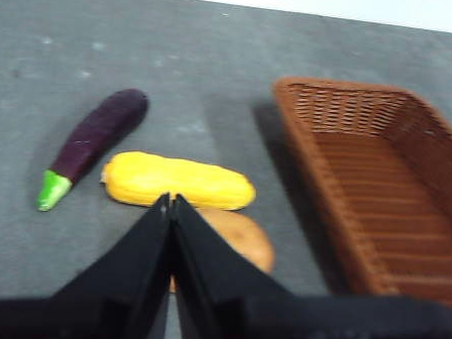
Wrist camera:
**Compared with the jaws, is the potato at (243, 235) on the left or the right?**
right

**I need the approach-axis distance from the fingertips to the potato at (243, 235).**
6.4 in

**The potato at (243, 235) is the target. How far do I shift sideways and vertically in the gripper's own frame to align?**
2.0 in to the right; 4.8 in down

